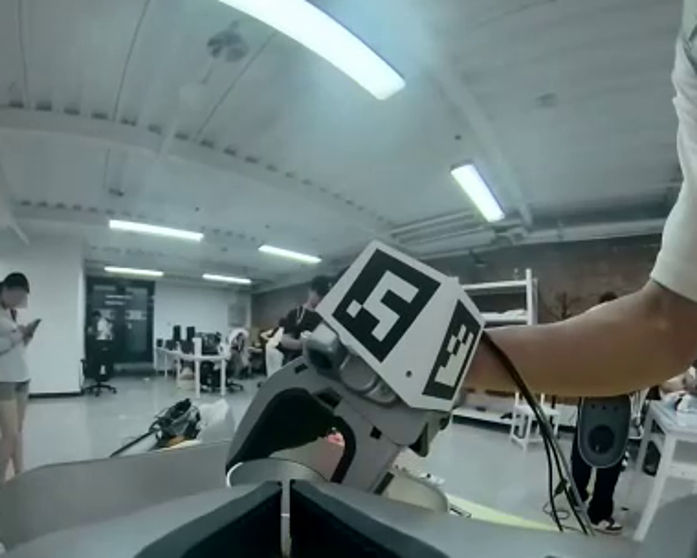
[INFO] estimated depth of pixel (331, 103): 2.16 metres
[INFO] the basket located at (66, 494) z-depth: 0.13 metres
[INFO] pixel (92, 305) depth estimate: 3.85 metres
